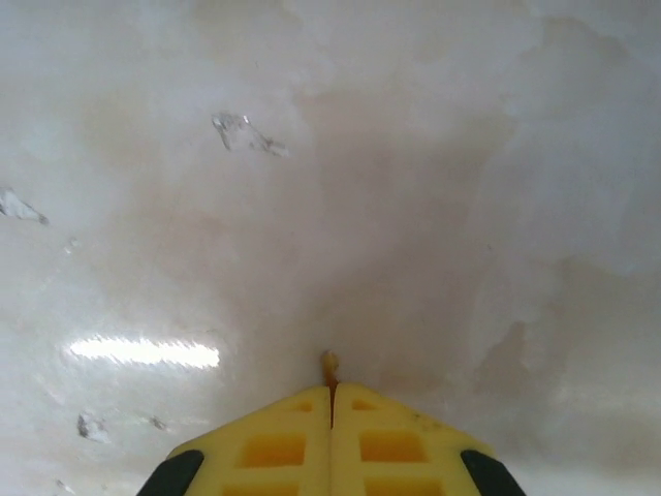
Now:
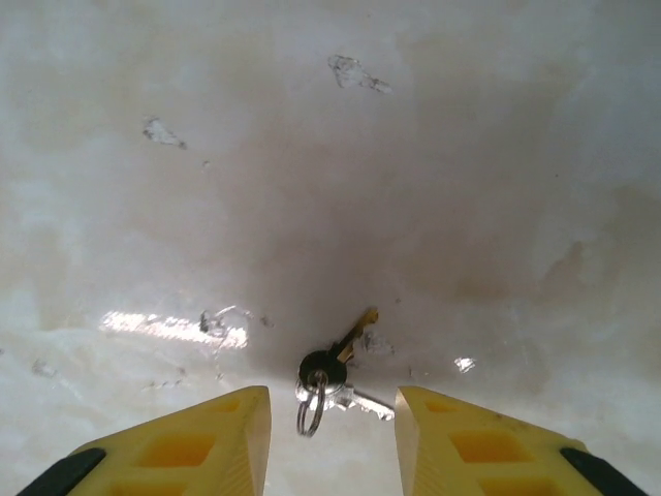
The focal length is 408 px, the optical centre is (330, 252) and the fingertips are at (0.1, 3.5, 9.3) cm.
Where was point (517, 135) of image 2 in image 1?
[441, 203]
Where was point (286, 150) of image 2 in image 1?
[168, 224]
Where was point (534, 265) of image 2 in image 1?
[469, 349]
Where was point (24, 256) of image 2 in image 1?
out of view
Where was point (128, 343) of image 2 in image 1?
out of view
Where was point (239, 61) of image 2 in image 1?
[104, 120]
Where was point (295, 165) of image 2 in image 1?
[181, 242]
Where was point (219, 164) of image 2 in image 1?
[89, 242]
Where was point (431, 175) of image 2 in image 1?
[342, 250]
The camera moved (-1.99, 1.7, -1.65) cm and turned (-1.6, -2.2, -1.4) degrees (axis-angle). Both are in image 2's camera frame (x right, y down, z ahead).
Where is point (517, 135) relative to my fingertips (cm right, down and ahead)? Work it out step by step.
Match in image 1: (441, 203)
Lens distortion: small
Corrected for the turn = (441, 203) rotated by (1.6, 2.2, 1.4) degrees = (460, 194)
Parallax in y = 194 - 135 = 59 px
Pixels from centre = 194 - 252 = -58 px
Depth = (focal length · move down - pixels from centre · move ahead) / parallax = (408 · 1.7 - (-58) · (-1.65)) / 59 = (693.6 - 95.7) / 59 = 597.9 / 59 = 10.1 cm
Right of the camera = (x - centre x) · depth / focal length = (517 - 330) · 10.1 / 408 = 4.6 cm
Down from the camera = (y - centre y) · depth / focal length = (135 - 252) · 10.1 / 408 = -2.9 cm
From the fingertips = (right, down, depth) - fingertips = (4.6, -2.9, 10.1) - (0.1, 3.5, 9.3) = (4.5, -6.4, 0.8) cm
If I closed now, would that point be between the fingertips? no
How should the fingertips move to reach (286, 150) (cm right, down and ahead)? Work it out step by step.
Match in image 1: (168, 224)
Lens distortion: small
Corrected for the turn = (168, 224) rotated by (1.6, 2.2, 1.4) degrees = (186, 209)
Parallax in x = 186 - 286 = -100 px
Pixels from centre = 186 - 330 = -144 px
Depth = (focal length · move right - pixels from centre · move ahead) / parallax = (408 · (-1.99) - (-144) · (-1.65)) / (-100) = (-811.92 - 237.6) / (-100) = -1049.52 / (-100) = 10.5 cm
Right of the camera = (x - centre x) · depth / focal length = (286 - 330) · 10.5 / 408 = -1.1 cm
Down from the camera = (y - centre y) · depth / focal length = (150 - 252) · 10.5 / 408 = -2.6 cm
From the fingertips = (right, down, depth) - fingertips = (-1.1, -2.6, 10.5) - (0.1, 3.5, 9.3) = (-1.2, -6.1, 1.2) cm
If I closed now, would that point be between the fingertips? no
